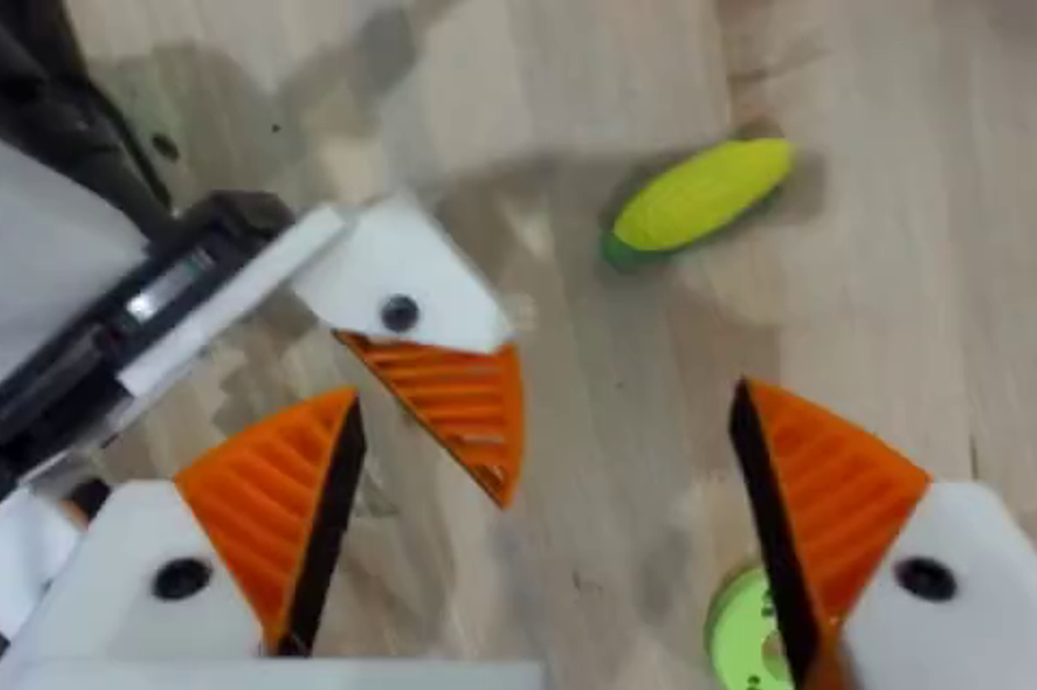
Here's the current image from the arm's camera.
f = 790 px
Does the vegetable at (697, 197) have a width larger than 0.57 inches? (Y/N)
Y

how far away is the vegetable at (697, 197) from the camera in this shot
13.6 inches

